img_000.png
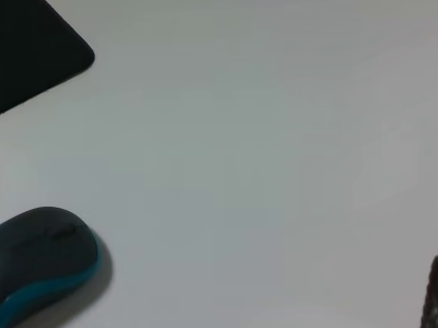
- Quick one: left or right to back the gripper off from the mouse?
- Right.
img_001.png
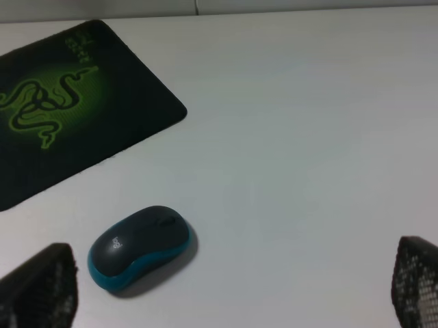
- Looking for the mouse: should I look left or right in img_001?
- Left.
